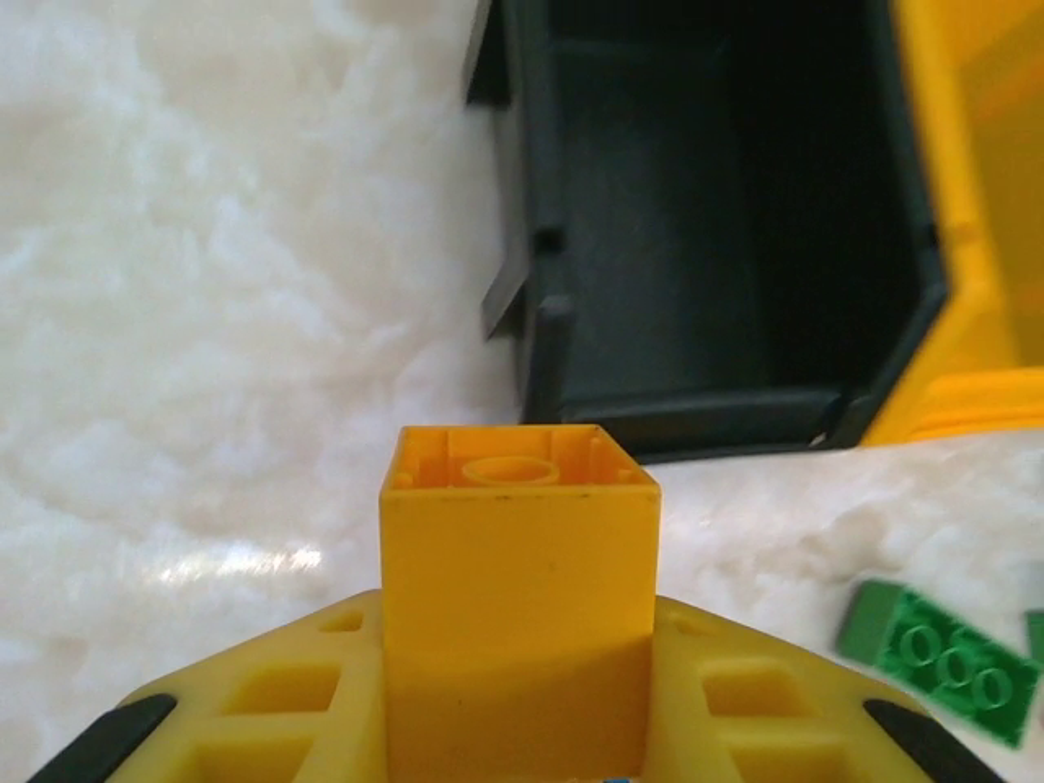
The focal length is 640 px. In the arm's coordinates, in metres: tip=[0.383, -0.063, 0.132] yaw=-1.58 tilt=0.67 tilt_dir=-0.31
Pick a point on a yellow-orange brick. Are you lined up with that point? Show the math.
Yellow-orange brick: at (519, 588)
Going straight down, the gripper lands at: (516, 631)
Offset right in the image ≈ -0.005 m
Offset up in the image ≈ 0.009 m
Image right, in the arm's axes = (cos(yaw), sin(yaw)) = (cos(-1.58), sin(-1.58)) = (-0.009, -1.000)
Image up, in the arm's axes = (-sin(yaw), cos(yaw)) = (1.000, -0.009)
Move = offset right × image right + offset up × image up = -0.005 × (-0.009, -1.000) + 0.009 × (1.000, -0.009) = (0.009, 0.005) m
New position = tip + move = (0.383, -0.063) + (0.009, 0.005) = (0.392, -0.058) m
Length of the move = √(0.009² + 0.005²) = 0.010 m
Lined up (within 0.02 m)? 0.010 < 0.02, so yes
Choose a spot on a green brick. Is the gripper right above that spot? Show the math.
Green brick: at (943, 653)
Going straight down, the gripper lands at: (516, 631)
Offset right in the image ≈ 0.179 m
Offset up in the image ≈ -0.031 m
Image right, in the arm's axes = (cos(yaw), sin(yaw)) = (cos(-1.58), sin(-1.58)) = (-0.009, -1.000)
Image up, in the arm's axes = (-sin(yaw), cos(yaw)) = (1.000, -0.009)
Move = offset right × image right + offset up × image up = 0.179 × (-0.009, -1.000) + (-0.031) × (1.000, -0.009) = (-0.033, -0.179) m
New position = tip + move = (0.383, -0.063) + (-0.033, -0.179) = (0.350, -0.242) m
Length of the move = √((-0.033)² + (-0.179)²) = 0.182 m
Lined up (within 0.02 m)? 0.182 ≥ 0.02, so no
